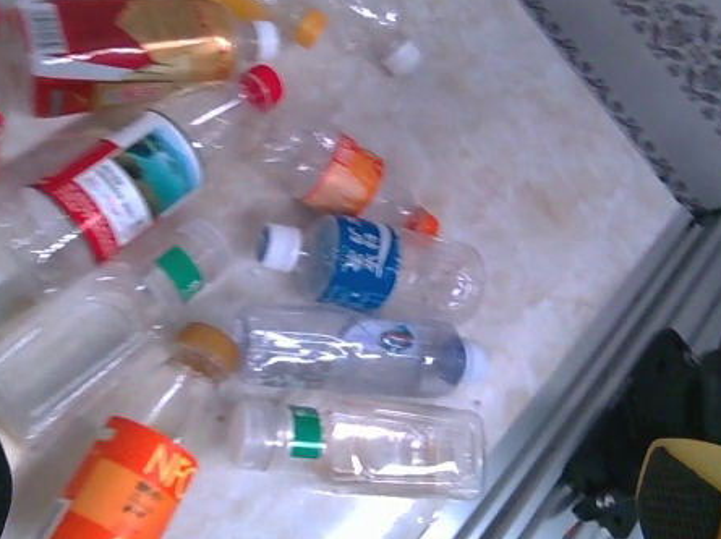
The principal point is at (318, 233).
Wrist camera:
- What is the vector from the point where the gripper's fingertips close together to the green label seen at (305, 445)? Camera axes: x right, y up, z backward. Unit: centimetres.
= -0.8, -9.1, -28.1
